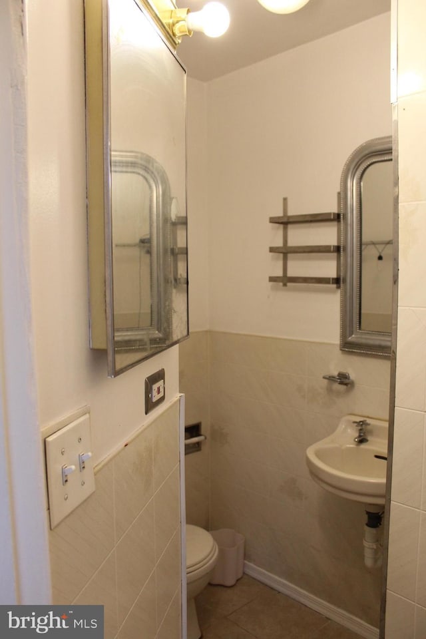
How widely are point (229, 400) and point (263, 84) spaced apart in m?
1.63

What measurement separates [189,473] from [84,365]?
185 centimetres

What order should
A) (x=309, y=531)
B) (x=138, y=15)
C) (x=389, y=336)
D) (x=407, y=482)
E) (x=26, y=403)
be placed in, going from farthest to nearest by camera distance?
1. (x=309, y=531)
2. (x=389, y=336)
3. (x=407, y=482)
4. (x=138, y=15)
5. (x=26, y=403)

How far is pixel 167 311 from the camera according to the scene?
1.04 m

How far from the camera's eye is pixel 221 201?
2400mm

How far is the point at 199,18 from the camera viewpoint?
40.8 inches

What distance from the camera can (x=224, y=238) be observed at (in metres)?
2.41

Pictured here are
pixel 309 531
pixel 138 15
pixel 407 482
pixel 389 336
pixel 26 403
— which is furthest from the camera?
pixel 309 531

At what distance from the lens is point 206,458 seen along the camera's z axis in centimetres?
253

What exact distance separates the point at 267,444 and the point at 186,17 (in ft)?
6.13

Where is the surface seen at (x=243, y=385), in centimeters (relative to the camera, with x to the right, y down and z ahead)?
(17, 35, 235)

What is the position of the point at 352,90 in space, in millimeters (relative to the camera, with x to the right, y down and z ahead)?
(592, -974, 1871)

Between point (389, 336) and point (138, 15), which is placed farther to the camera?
point (389, 336)

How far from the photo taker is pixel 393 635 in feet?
4.14

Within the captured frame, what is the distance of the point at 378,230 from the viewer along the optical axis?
1.83 m

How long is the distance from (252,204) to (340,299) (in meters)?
0.69

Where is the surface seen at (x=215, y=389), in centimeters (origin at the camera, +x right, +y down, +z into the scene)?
(2, 39, 248)

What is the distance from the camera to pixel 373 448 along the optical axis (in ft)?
5.96

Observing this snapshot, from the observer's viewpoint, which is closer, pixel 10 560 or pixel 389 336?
pixel 10 560

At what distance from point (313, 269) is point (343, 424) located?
710 mm

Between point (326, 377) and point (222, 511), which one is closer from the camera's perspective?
point (326, 377)

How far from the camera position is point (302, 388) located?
2.12 metres

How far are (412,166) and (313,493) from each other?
5.16ft
